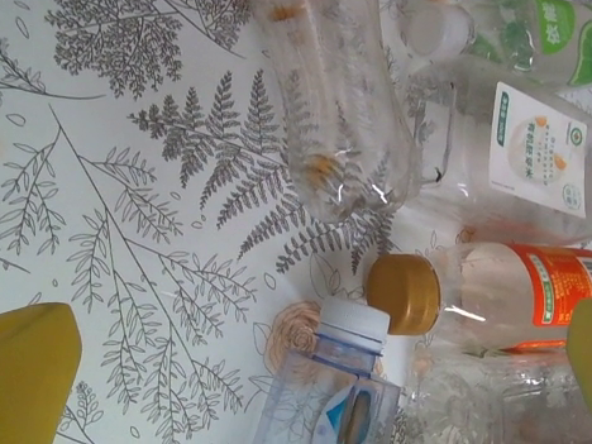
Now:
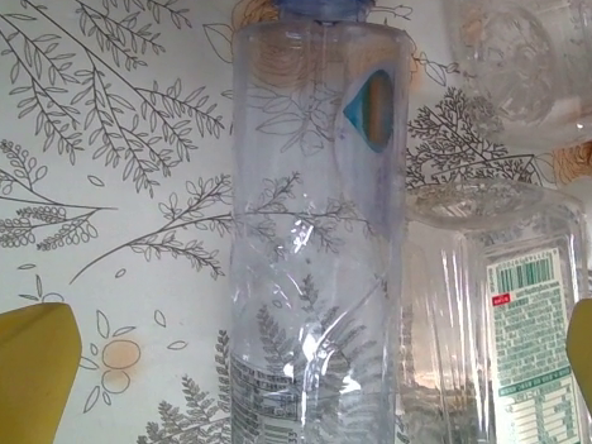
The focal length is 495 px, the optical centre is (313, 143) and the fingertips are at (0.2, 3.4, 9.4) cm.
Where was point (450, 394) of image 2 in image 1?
out of view
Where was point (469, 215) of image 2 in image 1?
out of view
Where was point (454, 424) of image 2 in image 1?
out of view
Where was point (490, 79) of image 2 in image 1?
[426, 408]
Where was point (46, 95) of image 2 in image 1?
[128, 351]
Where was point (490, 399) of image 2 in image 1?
out of view
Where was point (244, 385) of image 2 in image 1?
out of view
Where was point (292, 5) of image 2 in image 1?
[327, 341]
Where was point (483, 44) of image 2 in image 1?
[427, 381]
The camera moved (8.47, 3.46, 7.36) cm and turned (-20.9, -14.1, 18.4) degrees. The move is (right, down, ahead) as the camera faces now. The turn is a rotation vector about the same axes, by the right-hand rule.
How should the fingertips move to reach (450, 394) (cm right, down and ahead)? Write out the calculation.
Match in image 1: out of view, so can't triangulate
Depth ≈ 15.5 cm
Right of the camera = (x - centre x) × depth / focal length = (450 - 313) × 15.5 / 495 = 4.3 cm
Down from the camera = (y - centre y) × depth / focal length = (394 - 143) × 15.5 / 495 = 7.9 cm
From the fingertips = (right, down, depth) - fingertips = (4.3, 7.9, 15.5) - (0.2, 3.4, 9.4) = (4.1, 4.5, 6.1) cm
Would the fingertips close on that exact spot? no
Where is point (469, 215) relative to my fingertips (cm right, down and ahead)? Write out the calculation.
Match in image 1: out of view, so can't triangulate
Depth ≈ 16.3 cm
Right of the camera = (x - centre x) × depth / focal length = (469 - 313) × 16.3 / 495 = 5.1 cm
Down from the camera = (y - centre y) × depth / focal length = (215 - 143) × 16.3 / 495 = 2.4 cm
From the fingertips = (right, down, depth) - fingertips = (5.1, 2.4, 16.3) - (0.2, 3.4, 9.4) = (4.9, -1.0, 6.9) cm
Would the fingertips close on that exact spot? no
